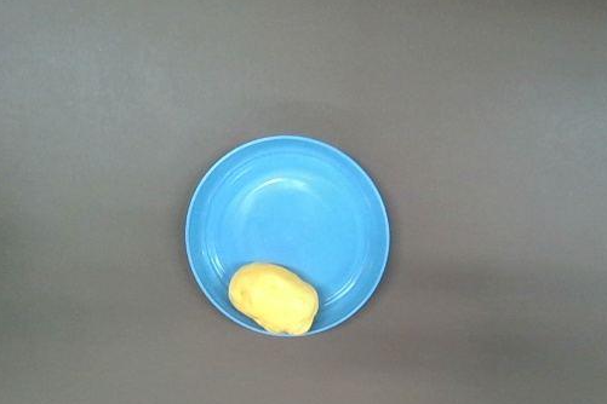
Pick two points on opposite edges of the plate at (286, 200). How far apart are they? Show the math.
Actual span: about 19.9 cm
Edge pixels: (185, 234), (389, 234)
Span in pixels = 389 - 185 = 204 px
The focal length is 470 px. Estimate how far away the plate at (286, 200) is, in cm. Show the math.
Distance = focal length * actual span / span in pixels = 470 * 19.9 / 204 = 45.8 cm
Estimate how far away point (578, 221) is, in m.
0.493
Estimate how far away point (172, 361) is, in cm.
50.6
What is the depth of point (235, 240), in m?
0.479
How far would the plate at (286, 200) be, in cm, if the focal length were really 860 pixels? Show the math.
Distance = focal length * actual span / span in pixels = 860 * 19.9 / 204 = 83.9 cm
